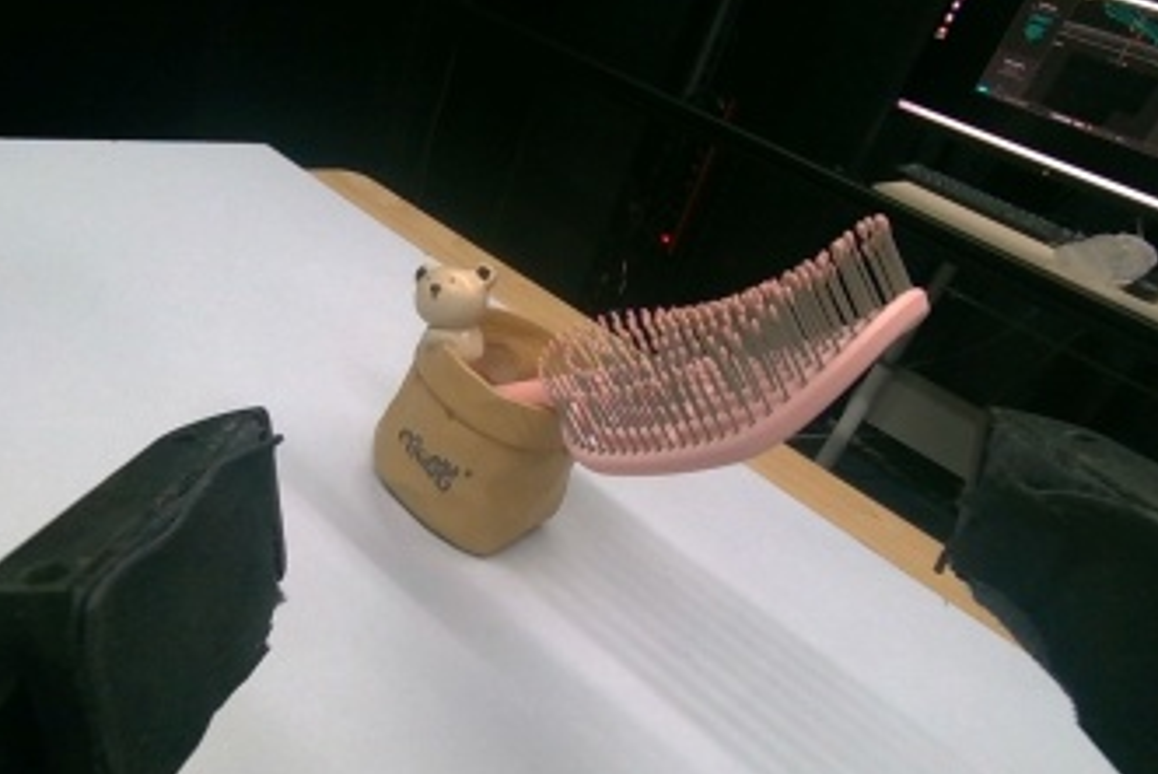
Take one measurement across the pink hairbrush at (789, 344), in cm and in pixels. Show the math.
Real size ≈ 11.0 cm
Edges: (564, 428), (925, 295)
Size in pixels = √((925 - 564)² + (428 - 295)²) = 385 px
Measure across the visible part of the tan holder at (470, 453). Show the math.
Real size ≈ 9.8 cm
Edges: (432, 529), (542, 330)
Size in pixels = √((542 - 432)² + (529 - 330)²) = 227 px
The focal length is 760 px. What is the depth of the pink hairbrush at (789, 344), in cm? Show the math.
Depth = focal length · real size / size in pixels = 760 · 11.0 / 385 = 21.7 cm
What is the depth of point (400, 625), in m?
0.27
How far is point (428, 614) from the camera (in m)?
0.28
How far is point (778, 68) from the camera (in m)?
1.78
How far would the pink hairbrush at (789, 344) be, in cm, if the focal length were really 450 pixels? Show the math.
Depth = focal length · real size / size in pixels = 450 · 11.0 / 385 = 12.9 cm
